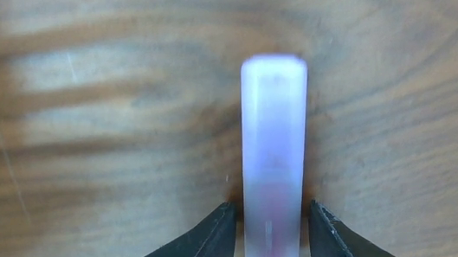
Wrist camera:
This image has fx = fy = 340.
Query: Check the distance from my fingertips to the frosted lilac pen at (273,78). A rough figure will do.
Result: 0.06m
